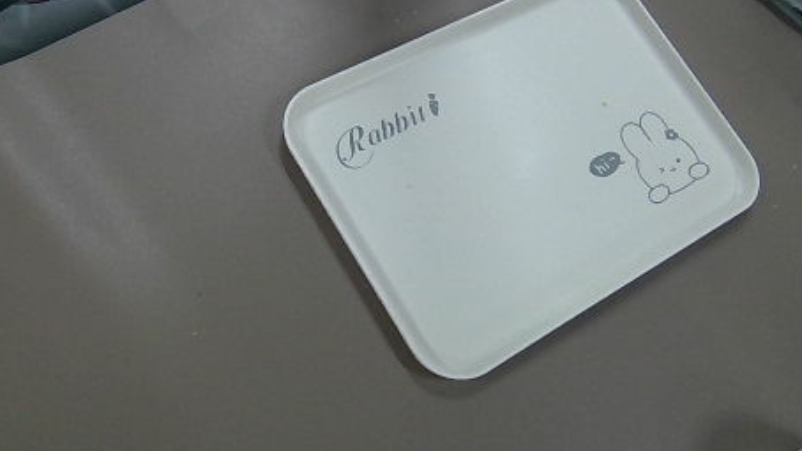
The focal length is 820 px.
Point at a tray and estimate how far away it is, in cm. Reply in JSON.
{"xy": [506, 167], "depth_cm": 57.2}
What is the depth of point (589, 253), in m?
0.564
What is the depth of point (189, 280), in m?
0.499
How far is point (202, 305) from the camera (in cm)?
49.6
